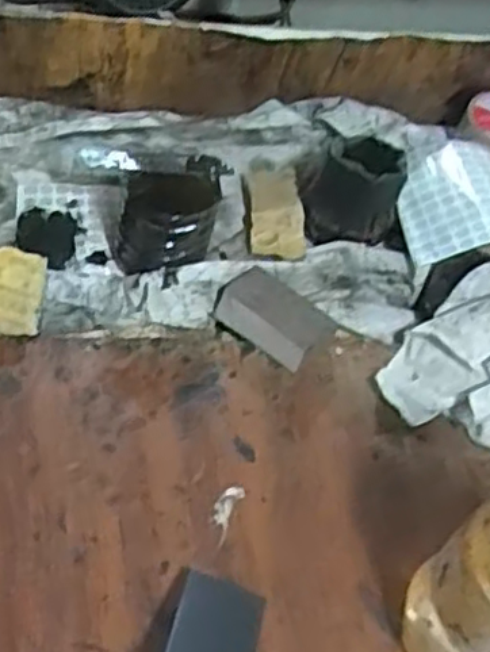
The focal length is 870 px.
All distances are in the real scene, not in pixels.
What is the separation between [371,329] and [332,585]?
188 mm

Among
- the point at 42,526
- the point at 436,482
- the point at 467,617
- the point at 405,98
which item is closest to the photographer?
the point at 467,617

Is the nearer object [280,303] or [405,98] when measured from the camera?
[280,303]

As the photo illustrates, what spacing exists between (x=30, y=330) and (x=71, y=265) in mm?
75

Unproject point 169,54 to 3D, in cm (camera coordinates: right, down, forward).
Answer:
(-5.9, -20.8, 66.4)

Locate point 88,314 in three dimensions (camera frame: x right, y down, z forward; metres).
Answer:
(-0.105, -0.007, 0.571)

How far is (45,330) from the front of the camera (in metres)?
0.55

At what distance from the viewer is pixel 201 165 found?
0.58m

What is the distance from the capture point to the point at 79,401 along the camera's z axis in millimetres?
523

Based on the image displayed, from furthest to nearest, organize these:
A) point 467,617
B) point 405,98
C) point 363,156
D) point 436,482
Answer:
point 405,98, point 363,156, point 436,482, point 467,617

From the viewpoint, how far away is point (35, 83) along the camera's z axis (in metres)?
0.67

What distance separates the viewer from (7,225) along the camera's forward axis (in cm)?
61.2

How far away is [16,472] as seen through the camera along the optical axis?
1.588ft

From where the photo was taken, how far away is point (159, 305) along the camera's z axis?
576mm

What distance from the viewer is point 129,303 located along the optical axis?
575 millimetres

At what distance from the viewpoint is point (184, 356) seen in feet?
1.83

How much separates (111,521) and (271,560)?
9.0 cm

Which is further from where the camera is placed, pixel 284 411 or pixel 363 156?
pixel 363 156

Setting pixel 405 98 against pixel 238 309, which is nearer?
pixel 238 309

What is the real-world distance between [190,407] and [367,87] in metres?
0.33

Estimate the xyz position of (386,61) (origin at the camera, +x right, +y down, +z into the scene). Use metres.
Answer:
(0.106, -0.204, 0.690)

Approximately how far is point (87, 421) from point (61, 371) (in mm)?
38

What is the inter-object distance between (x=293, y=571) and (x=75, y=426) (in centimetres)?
14.7
